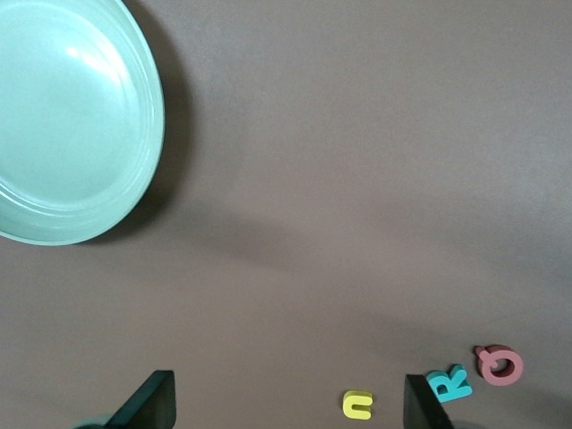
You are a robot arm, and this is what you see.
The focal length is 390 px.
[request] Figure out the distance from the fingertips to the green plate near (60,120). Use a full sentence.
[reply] Measured from the fingertips, the green plate near (60,120) is 26.6 centimetres away.
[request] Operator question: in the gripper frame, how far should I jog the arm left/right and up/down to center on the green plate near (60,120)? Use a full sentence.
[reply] Aligning the claw with the green plate near (60,120) in the gripper frame takes 17.8 centimetres to the left and 14.4 centimetres up.
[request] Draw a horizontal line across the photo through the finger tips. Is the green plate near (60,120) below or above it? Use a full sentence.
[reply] The green plate near (60,120) appears above the finger tips in the photo.
